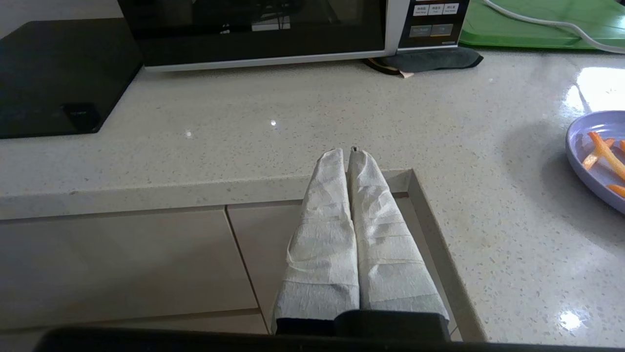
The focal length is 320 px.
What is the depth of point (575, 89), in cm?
42.3
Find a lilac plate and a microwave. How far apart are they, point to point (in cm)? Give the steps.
Lilac plate: pixel (604, 122), depth ≈ 36.6 cm
Microwave: pixel (196, 34), depth ≈ 42.3 cm
Difference across the image ≈ 51.5 cm
Depth difference = 42.3 − 36.6 = 5.7 cm
Distance = √(difference across the image² + depth difference²) = √(51.5² + 5.7²) = 51.8 cm
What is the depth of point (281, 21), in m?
0.423
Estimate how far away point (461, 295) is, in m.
0.245
